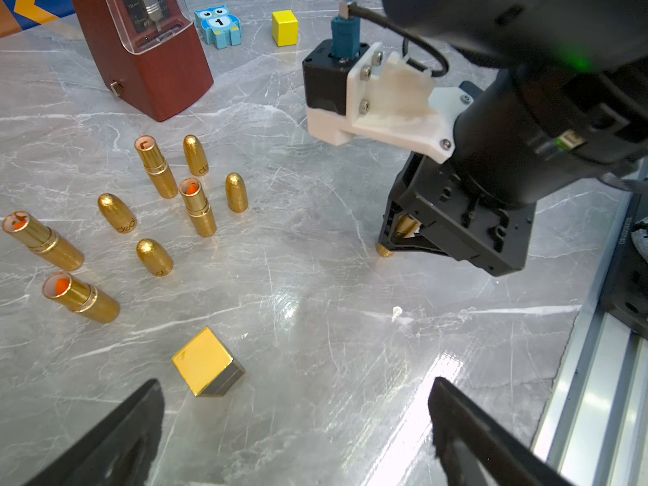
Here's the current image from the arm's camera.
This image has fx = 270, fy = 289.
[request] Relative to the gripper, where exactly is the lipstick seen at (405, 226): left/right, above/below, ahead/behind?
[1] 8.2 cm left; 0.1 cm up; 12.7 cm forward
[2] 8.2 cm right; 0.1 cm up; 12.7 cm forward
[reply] [2] 8.2 cm right; 0.1 cm up; 12.7 cm forward
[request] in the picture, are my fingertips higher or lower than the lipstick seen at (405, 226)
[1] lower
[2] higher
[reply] [1] lower
